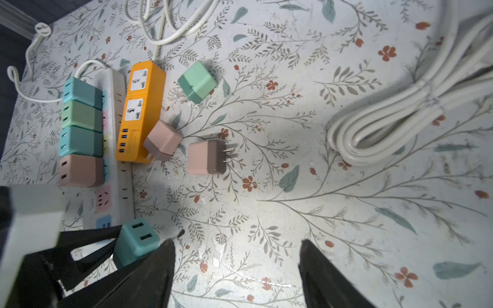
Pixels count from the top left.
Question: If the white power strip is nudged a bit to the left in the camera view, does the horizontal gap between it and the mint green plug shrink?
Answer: no

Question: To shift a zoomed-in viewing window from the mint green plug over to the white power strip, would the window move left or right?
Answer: left

